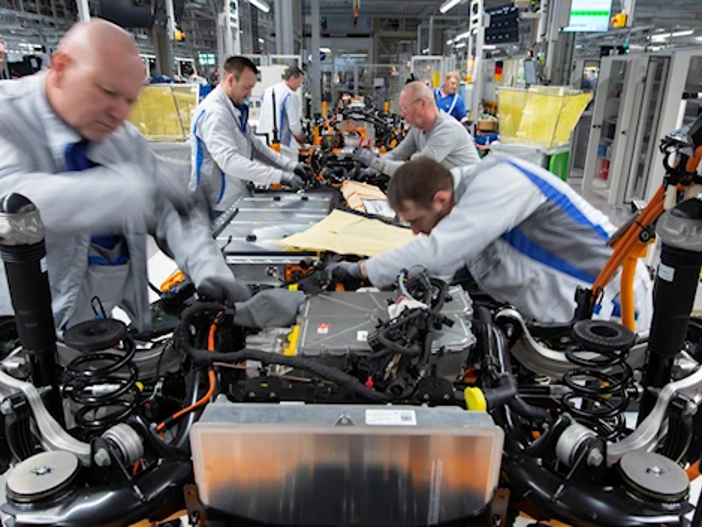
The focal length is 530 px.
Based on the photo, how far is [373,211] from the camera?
128 inches

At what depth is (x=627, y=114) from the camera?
751 cm

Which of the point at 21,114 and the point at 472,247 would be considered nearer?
the point at 21,114

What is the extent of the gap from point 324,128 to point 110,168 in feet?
21.1

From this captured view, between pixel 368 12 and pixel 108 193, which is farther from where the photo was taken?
pixel 368 12

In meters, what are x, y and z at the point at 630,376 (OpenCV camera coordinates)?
(0.74, 0.30, 1.41)

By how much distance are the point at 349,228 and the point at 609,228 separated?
119 centimetres

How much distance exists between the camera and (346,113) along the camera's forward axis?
285 inches

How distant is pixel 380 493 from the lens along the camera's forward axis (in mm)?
1089

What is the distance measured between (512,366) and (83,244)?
1434 millimetres

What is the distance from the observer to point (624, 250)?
171cm

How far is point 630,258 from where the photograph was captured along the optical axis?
175 cm

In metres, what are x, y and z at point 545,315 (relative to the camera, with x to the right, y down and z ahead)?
(0.81, 0.21, 2.21)

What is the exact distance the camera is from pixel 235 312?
1.66 metres

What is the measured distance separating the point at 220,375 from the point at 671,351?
1.19 meters

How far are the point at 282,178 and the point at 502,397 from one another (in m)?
2.49

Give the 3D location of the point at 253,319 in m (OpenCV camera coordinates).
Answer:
(-0.30, 0.17, 1.65)

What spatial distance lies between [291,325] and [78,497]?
2.45 ft

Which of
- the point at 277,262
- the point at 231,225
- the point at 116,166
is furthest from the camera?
the point at 231,225

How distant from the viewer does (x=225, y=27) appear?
8.17 m

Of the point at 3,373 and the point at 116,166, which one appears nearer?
the point at 3,373

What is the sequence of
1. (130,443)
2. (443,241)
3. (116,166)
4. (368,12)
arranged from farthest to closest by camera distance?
(368,12)
(443,241)
(116,166)
(130,443)

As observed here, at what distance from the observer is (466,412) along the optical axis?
3.65 feet
